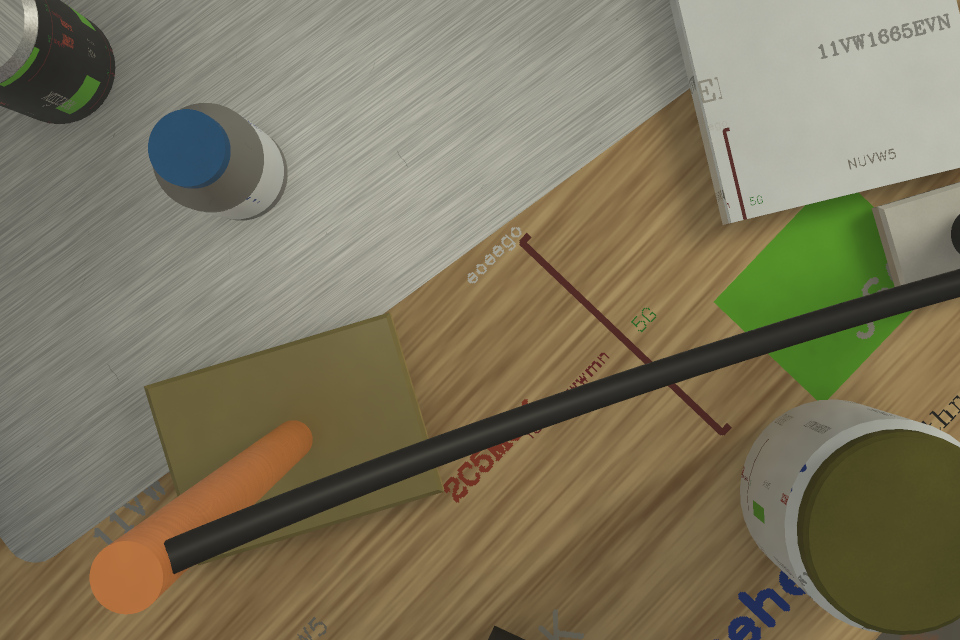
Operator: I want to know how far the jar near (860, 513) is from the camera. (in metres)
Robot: 0.594 meters
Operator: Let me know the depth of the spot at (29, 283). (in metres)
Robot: 0.722 meters
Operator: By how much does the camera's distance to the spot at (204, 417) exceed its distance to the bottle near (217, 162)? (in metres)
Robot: 0.121 meters
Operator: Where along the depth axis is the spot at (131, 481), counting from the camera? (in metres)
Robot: 0.724 meters
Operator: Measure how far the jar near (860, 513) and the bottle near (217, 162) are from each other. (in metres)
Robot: 0.286 meters
